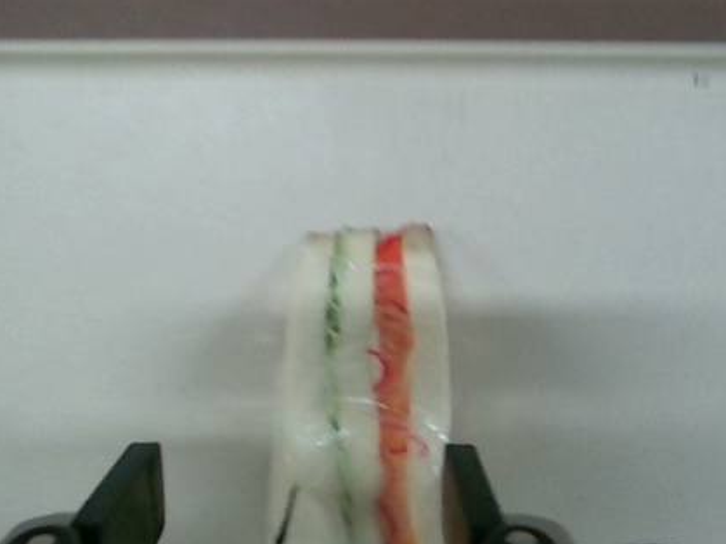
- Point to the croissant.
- not in view
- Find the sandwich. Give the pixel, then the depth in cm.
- (361, 435), 20.8 centimetres
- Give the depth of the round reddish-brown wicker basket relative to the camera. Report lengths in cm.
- not in the image
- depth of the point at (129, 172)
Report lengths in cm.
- 24.3 centimetres
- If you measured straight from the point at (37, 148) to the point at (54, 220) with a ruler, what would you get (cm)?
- 2.7 centimetres
